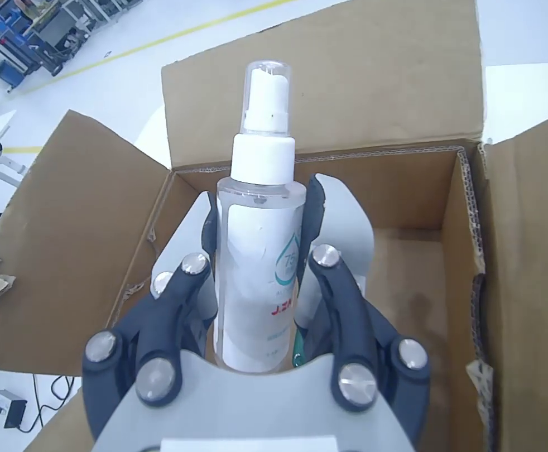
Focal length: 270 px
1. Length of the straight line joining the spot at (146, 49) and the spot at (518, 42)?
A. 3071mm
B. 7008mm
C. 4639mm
A
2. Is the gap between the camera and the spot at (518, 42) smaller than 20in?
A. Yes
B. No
B
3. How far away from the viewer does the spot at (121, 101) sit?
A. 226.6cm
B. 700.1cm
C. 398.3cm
A
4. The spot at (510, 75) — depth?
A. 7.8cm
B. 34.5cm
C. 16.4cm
B
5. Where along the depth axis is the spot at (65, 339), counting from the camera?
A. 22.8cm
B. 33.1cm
A
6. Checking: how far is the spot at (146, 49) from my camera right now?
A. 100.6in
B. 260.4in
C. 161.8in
A
